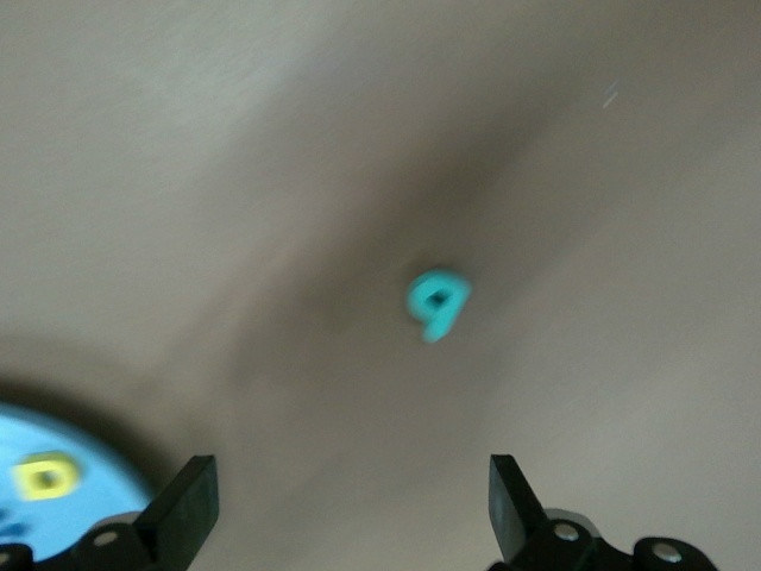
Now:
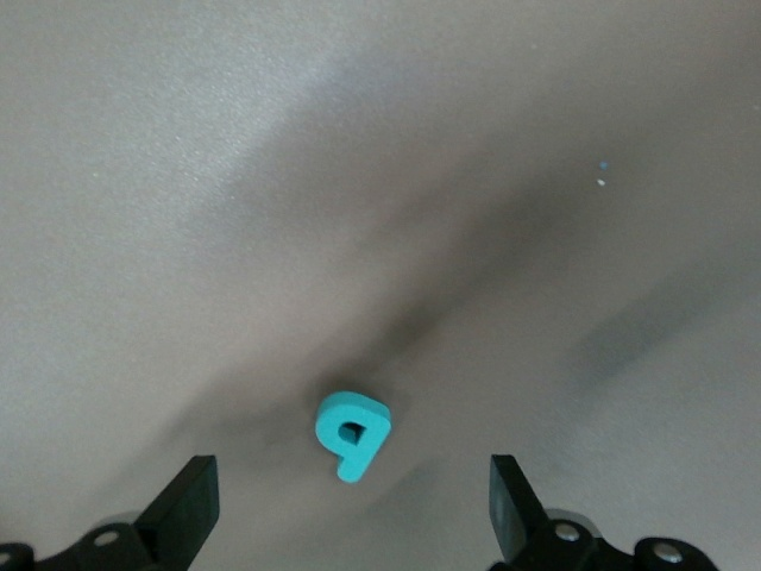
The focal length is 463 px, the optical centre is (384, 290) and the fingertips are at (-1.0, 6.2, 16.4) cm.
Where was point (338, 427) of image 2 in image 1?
[423, 301]
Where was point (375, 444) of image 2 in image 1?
[456, 305]
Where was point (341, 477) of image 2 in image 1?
[426, 339]
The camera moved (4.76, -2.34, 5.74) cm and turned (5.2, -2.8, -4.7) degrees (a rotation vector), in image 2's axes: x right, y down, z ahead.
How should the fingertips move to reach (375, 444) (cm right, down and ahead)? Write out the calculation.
In image 1: (456, 305)
Lens distortion: small
Without the rotation = (456, 305) rotated by (-5.2, 2.8, 4.7) degrees = (477, 354)
Parallax in x = 477 - 375 = 102 px
Pixels from centre = 477 - 384 = 93 px
Depth = (focal length * move right - pixels from centre * move ahead) / parallax = (463 * 4.76 - 93 * 5.74) / 102 = (2203.88 - 533.82) / 102 = 1670.06 / 102 = 16.4 cm
Right of the camera = (x - centre x) * depth / focal length = (375 - 384) * 16.4 / 463 = -0.3 cm
Down from the camera = (y - centre y) * depth / focal length = (444 - 290) * 16.4 / 463 = 5.5 cm
Offset = (right, down, depth) - fingertips = (-0.3, 5.5, 16.4) - (-1.0, 6.2, 16.4) = (0.7, -0.7, 0.0) cm
Between the fingers? yes
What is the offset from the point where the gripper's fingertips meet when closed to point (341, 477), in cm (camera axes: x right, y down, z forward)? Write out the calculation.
In image 1: (426, 339)
Lens distortion: small
Without the rotation = (426, 339) rotated by (-5.2, 2.8, 4.7) degrees = (444, 387)
Parallax in x = 444 - 341 = 103 px
Pixels from centre = 444 - 384 = 60 px
Depth = (focal length * move right - pixels from centre * move ahead) / parallax = (463 * 4.76 - 60 * 5.74) / 103 = (2203.88 - 344.4) / 103 = 1859.48 / 103 = 18.1 cm
Right of the camera = (x - centre x) * depth / focal length = (341 - 384) * 18.1 / 463 = -1.7 cm
Down from the camera = (y - centre y) * depth / focal length = (477 - 290) * 18.1 / 463 = 7.3 cm
Offset = (right, down, depth) - fingertips = (-1.7, 7.3, 18.1) - (-1.0, 6.2, 16.4) = (-0.7, 1.1, 1.7) cm
Between the fingers? no
